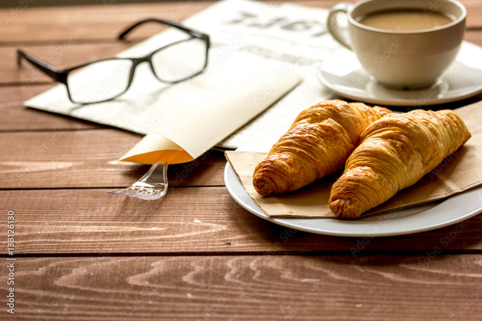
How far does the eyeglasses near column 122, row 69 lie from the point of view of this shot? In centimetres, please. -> roughly 59.6 centimetres
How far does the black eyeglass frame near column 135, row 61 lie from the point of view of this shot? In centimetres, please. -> roughly 55.8 centimetres
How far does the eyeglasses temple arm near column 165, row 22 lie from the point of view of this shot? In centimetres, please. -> roughly 64.2 centimetres
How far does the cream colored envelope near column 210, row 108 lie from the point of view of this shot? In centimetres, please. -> roughly 48.9 centimetres
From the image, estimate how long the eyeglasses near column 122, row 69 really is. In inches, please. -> roughly 6.4 inches
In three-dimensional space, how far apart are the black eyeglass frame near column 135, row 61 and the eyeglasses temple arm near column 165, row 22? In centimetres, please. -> roughly 9.8 centimetres
